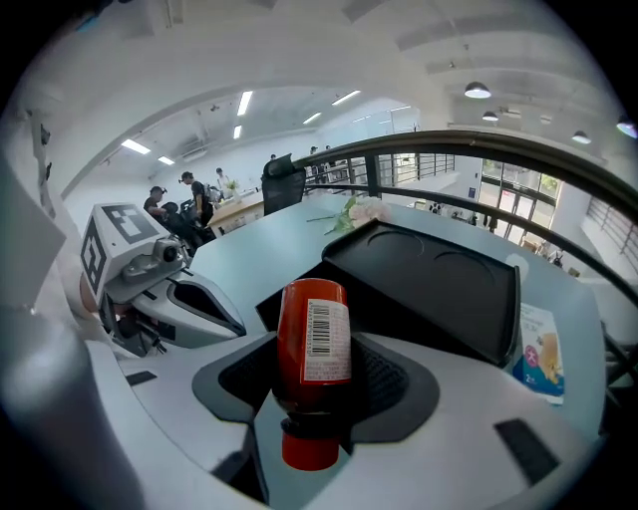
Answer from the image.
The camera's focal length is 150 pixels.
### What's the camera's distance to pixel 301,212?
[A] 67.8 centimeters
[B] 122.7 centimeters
A

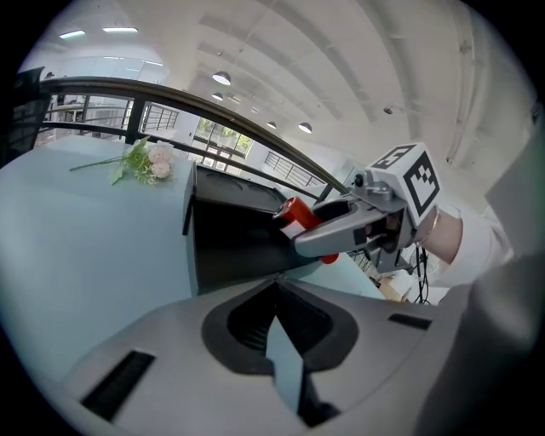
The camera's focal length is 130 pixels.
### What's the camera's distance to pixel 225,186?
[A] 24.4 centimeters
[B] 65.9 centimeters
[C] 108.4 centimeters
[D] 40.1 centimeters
A

